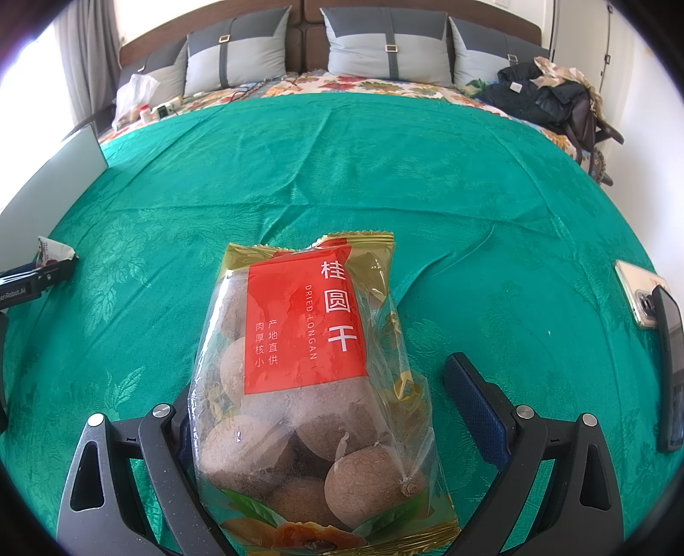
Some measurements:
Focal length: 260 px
### Could you check if the spot at [399, 316] is closer to the camera than 2 inches? (yes/no)
No

### how far away is the spot at [540, 276] from the camera in this shot
Report lengths in inches. A rough figure will do.
It's about 6 inches away.

### What depth does the camera see the spot at [275, 355] at in inches? A rough figure will do.
Approximately 3 inches.

### how much further is the spot at [419, 150] than the spot at [216, 418] from the cam
Report lengths in inches. A rough figure will do.
7 inches more distance.

### Which has the larger distance to the camera, the spot at [402, 354] or the spot at [228, 140]?
The spot at [228, 140] is further.

